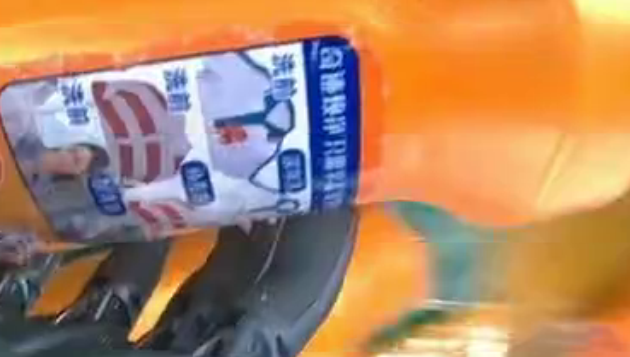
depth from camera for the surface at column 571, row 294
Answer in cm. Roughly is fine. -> Its depth is about 47 cm.
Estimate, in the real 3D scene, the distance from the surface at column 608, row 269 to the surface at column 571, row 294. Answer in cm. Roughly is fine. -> Around 3 cm, point to point.
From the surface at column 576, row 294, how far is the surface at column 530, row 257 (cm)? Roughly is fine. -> Roughly 7 cm.
